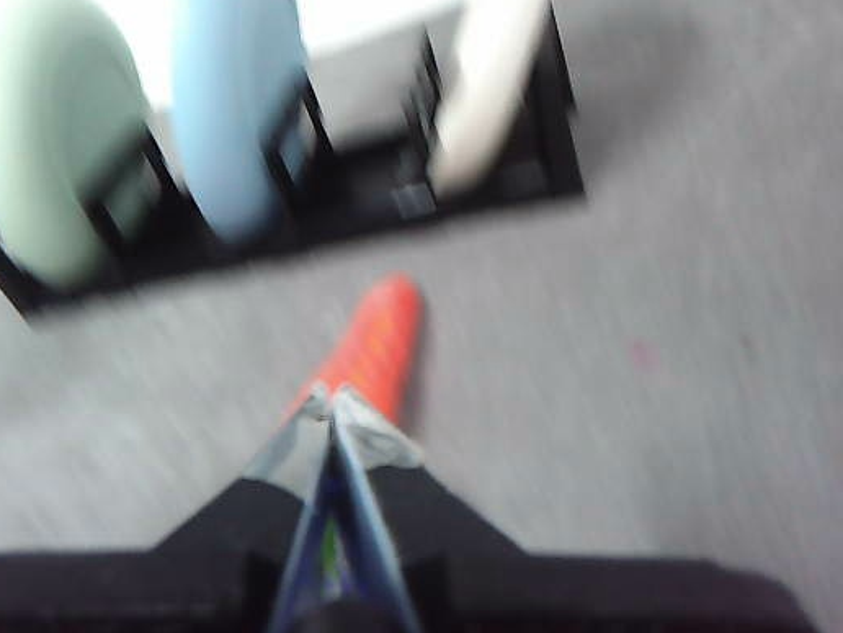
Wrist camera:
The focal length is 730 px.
Depth-wise, along the approach, the blue plate near 239,58 lies in front of the fingers by 29.6cm.
In the left-right direction, the blue plate near 239,58 is displaced from the claw by 5.0cm left.
Aligning the fingers with the blue plate near 239,58, as seen in the wrist camera, takes a vertical move of 3.4cm up.
